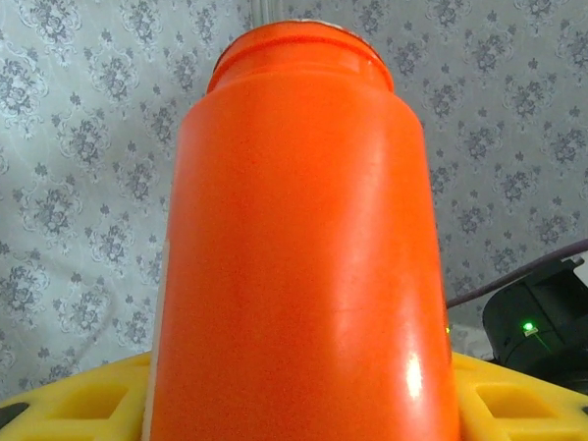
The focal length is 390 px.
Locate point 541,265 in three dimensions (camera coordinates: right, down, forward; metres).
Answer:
(0.158, 0.029, 0.243)

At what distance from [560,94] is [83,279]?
0.669 m

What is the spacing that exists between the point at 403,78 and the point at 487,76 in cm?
12.2

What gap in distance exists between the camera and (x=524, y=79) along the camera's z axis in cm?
53.9

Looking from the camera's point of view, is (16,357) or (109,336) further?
(109,336)

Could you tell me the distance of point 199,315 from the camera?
53 millimetres

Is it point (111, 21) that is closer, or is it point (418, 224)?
point (418, 224)

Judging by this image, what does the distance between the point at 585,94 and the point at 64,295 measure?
70.8 centimetres

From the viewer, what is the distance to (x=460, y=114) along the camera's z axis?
59.4cm

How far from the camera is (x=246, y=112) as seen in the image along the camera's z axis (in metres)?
0.061

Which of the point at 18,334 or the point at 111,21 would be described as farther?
the point at 111,21

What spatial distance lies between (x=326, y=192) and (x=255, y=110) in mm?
17

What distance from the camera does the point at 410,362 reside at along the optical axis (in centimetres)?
5.4

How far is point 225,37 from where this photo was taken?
2.040 feet

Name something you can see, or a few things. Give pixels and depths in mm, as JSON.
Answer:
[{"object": "bottle", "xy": [301, 233], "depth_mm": 54}]

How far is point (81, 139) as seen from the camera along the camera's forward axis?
0.439 meters

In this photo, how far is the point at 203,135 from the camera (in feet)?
0.211

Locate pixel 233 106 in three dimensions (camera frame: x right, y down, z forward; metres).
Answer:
(-0.010, -0.018, 0.062)
